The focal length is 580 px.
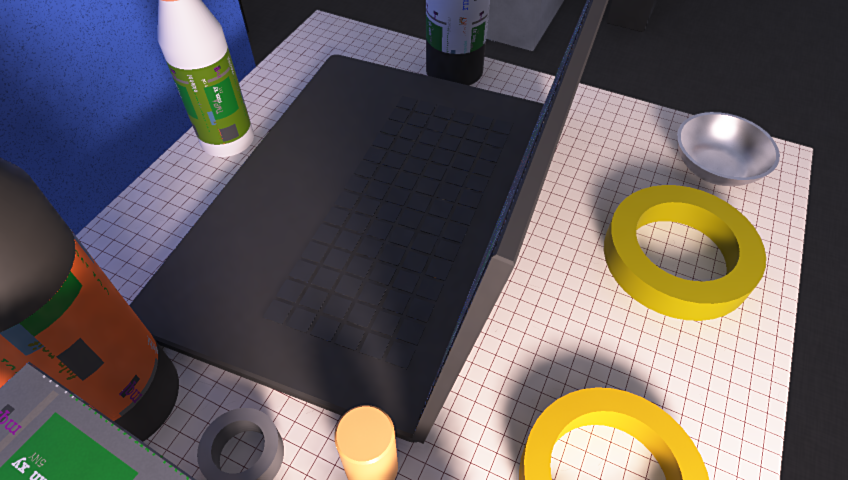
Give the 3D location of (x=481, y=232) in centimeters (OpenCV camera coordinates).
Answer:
(4.6, -0.6, 46.4)

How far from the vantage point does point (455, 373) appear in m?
0.271

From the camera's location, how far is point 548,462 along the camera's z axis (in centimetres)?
34.3

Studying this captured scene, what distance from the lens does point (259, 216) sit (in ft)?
1.554

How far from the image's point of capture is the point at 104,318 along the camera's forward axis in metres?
0.303

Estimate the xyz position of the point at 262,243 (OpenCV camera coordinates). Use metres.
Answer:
(-0.126, 0.003, 0.457)

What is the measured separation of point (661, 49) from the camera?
2004 millimetres

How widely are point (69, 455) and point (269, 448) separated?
0.561 feet

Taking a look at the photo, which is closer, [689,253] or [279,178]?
[689,253]

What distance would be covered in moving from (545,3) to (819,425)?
141.8 cm

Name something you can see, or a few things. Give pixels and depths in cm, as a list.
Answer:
- laptop (366, 237): 46.1 cm

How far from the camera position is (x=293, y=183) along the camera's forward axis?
49.6 centimetres

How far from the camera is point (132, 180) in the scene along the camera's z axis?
685 mm

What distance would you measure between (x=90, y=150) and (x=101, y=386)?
39.0cm

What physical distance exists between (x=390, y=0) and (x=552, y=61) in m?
0.673

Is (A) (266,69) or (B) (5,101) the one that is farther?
(A) (266,69)

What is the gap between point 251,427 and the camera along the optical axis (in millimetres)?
373

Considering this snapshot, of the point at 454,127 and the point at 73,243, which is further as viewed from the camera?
the point at 454,127
